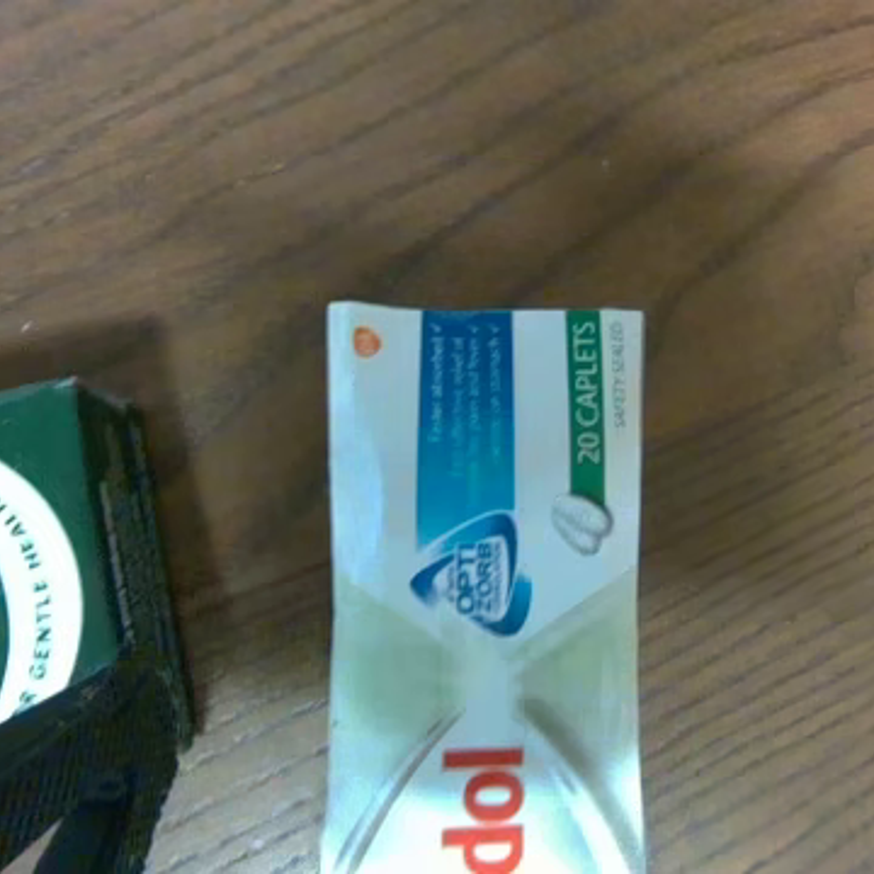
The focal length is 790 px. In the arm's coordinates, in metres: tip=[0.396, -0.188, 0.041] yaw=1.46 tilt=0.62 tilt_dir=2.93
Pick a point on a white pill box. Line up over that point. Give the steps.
White pill box: at (484, 535)
Going straight down, the gripper lands at: (526, 699)
Gap right in the picture: about -0.007 m
Gap up in the picture: about 0.023 m
Picture right, in the arm's axes = (cos(yaw), sin(yaw)) = (cos(1.46), sin(1.46)) = (0.111, 0.994)
Picture up, in the arm's axes = (-sin(yaw), cos(yaw)) = (-0.994, 0.111)
Move = gap right * picture right + gap up * picture up = -0.007 * (0.111, 0.994) + 0.023 * (-0.994, 0.111) = (-0.024, -0.004) m
Goal = tip + move = (0.396, -0.188) + (-0.024, -0.004) = (0.372, -0.192) m
Length of the move = sqrt((-0.024)^2 + (-0.004)^2) = 0.024 m
Already lined up (within 0.02 m)? 0.024 >= 0.02, so no
